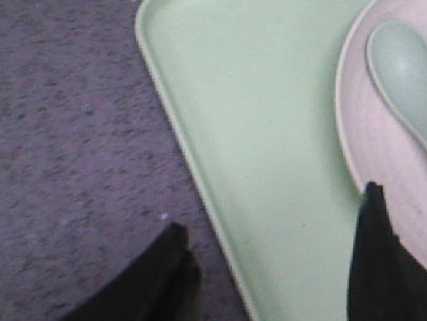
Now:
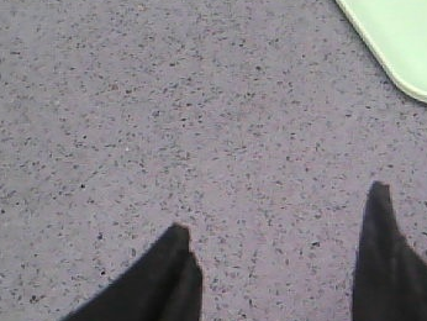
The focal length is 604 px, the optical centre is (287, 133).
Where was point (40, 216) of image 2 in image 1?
out of view
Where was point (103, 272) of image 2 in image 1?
out of view
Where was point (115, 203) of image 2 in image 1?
out of view
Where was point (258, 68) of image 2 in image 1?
out of view
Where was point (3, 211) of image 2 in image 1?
out of view
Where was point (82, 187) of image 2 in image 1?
out of view
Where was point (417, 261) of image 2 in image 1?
on the gripper
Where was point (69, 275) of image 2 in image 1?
out of view
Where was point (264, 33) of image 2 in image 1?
hidden
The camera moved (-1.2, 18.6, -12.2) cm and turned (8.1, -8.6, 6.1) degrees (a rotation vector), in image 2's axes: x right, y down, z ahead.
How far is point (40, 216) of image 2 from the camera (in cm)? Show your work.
In image 1: out of view, so can't triangulate
Estimated depth ≈ 31.5 cm
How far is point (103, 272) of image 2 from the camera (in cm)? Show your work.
In image 1: out of view, so can't triangulate
Estimated depth ≈ 29.6 cm
